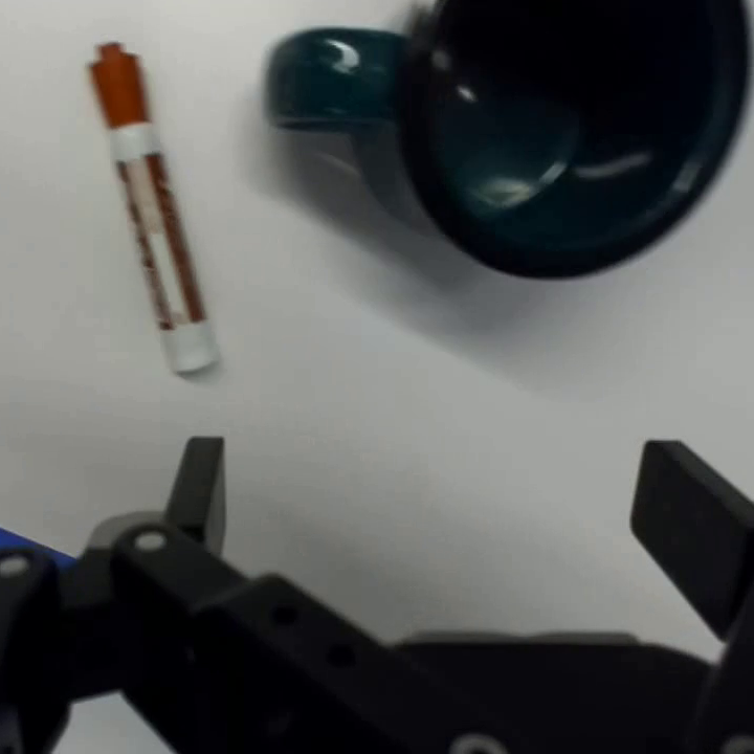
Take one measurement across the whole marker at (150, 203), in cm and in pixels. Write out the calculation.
True size ≈ 12.1 cm
Edges: (107, 44), (197, 373)
Size in the image = √((197 - 107)² + (373 - 44)²) = 341 px
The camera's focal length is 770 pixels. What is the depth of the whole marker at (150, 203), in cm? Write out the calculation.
Depth = focal length × true size / size in the image = 770 × 12.1 / 341 = 27.3 cm
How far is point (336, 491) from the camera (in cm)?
32.7
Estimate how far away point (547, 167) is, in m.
0.28
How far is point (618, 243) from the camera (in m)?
0.22
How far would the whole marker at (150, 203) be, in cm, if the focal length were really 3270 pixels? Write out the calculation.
Depth = focal length × true size / size in the image = 3270 × 12.1 / 341 = 116.0 cm
